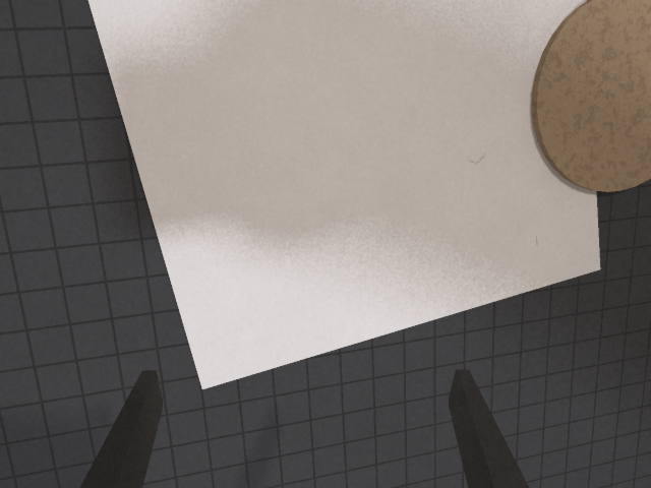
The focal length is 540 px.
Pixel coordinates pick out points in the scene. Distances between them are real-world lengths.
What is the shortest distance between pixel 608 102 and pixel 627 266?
0.088m

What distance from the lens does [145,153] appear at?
8.19 inches

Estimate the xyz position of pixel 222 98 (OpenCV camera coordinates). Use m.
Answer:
(-0.040, -0.057, 0.210)

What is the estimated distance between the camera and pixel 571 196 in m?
0.260

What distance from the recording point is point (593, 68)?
0.243m

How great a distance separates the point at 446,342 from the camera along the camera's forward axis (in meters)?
0.264

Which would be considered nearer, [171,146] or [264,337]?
[171,146]

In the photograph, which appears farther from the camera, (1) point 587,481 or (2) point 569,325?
(1) point 587,481

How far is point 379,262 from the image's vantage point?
0.243 meters

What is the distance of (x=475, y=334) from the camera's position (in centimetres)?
26.8

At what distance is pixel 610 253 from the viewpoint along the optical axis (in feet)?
0.908

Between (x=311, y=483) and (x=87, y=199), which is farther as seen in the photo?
(x=311, y=483)

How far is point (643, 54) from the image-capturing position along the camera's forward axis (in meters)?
0.247

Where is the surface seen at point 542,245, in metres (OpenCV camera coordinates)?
(0.105, 0.001, 0.263)

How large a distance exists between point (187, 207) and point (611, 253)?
211 mm

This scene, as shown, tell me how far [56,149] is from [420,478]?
0.753 feet

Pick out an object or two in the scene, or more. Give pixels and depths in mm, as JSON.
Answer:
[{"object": "coaster", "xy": [597, 96], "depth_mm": 247}]

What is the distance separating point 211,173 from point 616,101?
0.187 m
